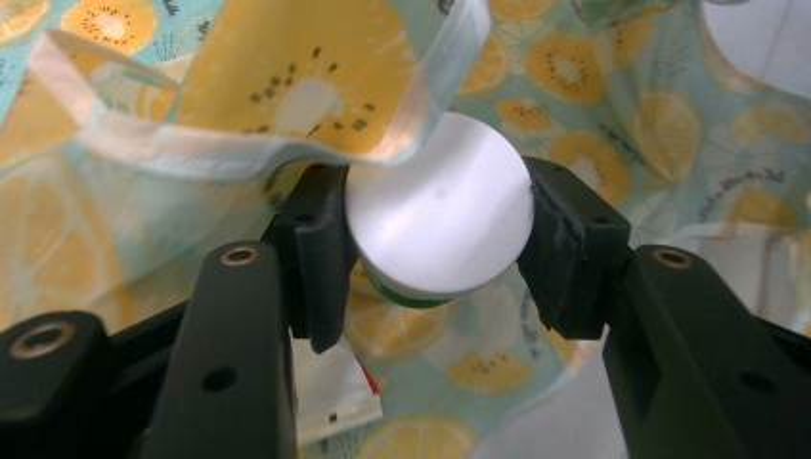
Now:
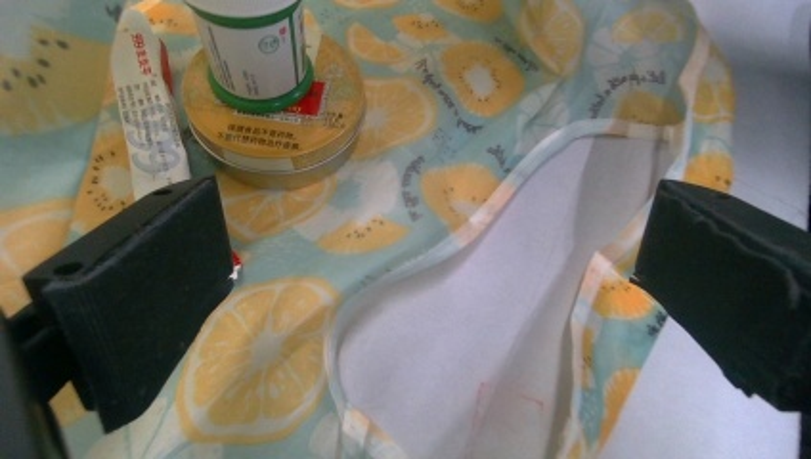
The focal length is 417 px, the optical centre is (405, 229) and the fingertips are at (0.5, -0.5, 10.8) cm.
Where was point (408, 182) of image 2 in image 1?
[526, 314]
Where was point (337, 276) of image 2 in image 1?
[473, 420]
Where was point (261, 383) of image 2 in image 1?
out of view
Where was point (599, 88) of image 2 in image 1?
[711, 191]
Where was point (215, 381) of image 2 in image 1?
out of view
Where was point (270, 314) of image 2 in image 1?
[420, 456]
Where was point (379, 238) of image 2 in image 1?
[504, 376]
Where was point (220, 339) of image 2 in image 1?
out of view
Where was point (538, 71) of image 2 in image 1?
[644, 167]
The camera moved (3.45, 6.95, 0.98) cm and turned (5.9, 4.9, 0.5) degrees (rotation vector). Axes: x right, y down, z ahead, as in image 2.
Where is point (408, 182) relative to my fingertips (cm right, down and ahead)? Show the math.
In image 1: (526, 314)
Lens distortion: small
With the camera's turn undone = (526, 314) rotated by (-5.9, -4.9, -0.5) degrees = (492, 357)
Parallax in y = 357 - 182 = 175 px
Pixels from centre = 357 - 229 = 128 px
Depth = (focal length × move down - pixels from centre × move ahead) / parallax = (417 × 6.95 - 128 × 0.98) / 175 = (2898.15 - 125.44) / 175 = 2772.71 / 175 = 15.8 cm
Right of the camera = (x - centre x) × depth / focal length = (408 - 405) × 15.8 / 417 = 0.1 cm
Down from the camera = (y - centre y) × depth / focal length = (182 - 229) × 15.8 / 417 = -1.8 cm
Offset = (right, down, depth) - fingertips = (0.1, -1.8, 15.8) - (0.5, -0.5, 10.8) = (-0.4, -1.3, 5.0) cm
Between the fingers? no
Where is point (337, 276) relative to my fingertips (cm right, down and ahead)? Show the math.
In image 1: (473, 420)
Lens distortion: small
With the camera's turn undone = (473, 420) rotated by (-5.9, -4.9, -0.5) degrees = (441, 472)
Parallax in y = 472 - 276 = 196 px
Pixels from centre = 472 - 229 = 243 px
Depth = (focal length × move down - pixels from centre × move ahead) / parallax = (417 × 6.95 - 243 × 0.98) / 196 = (2898.15 - 238.14) / 196 = 2660.01 / 196 = 13.6 cm
Right of the camera = (x - centre x) × depth / focal length = (337 - 405) × 13.6 / 417 = -2.2 cm
Down from the camera = (y - centre y) × depth / focal length = (276 - 229) × 13.6 / 417 = 1.5 cm
Offset = (right, down, depth) - fingertips = (-2.2, 1.5, 13.6) - (0.5, -0.5, 10.8) = (-2.7, 2.0, 2.8) cm
Between the fingers? no
